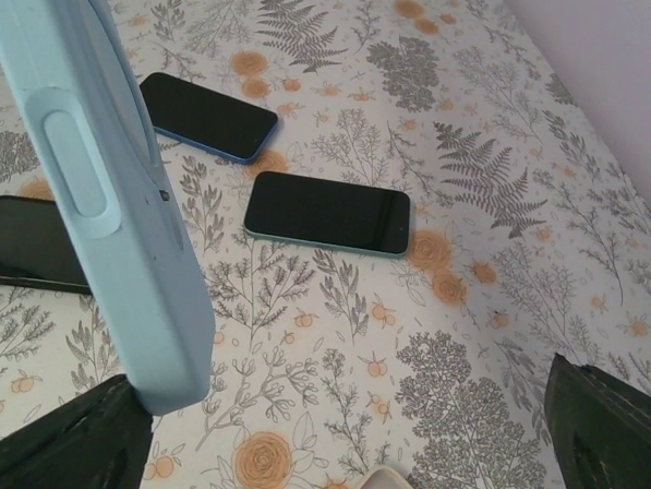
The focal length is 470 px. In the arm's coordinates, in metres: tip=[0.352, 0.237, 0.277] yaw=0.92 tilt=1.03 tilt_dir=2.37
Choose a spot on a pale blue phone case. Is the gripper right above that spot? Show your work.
Pale blue phone case: at (43, 6)
Where the gripper would land: below the image
Offset right in the image: about -0.064 m
Offset up in the image: about 0.051 m
Image right, in the arm's axes = (cos(yaw), sin(yaw)) = (cos(0.92), sin(0.92)) = (0.606, 0.796)
Image up, in the arm's axes = (-sin(yaw), cos(yaw)) = (-0.796, 0.606)
Move = offset right * image right + offset up * image up = -0.064 * (0.606, 0.796) + 0.051 * (-0.796, 0.606) = (-0.079, -0.020) m
New position = tip + move = (0.352, 0.237) + (-0.079, -0.020) = (0.273, 0.217) m
Distance to move = sqrt((-0.079)^2 + (-0.020)^2) = 0.081 m
Lined up (within 0.02 m)? 0.081 >= 0.02, so no
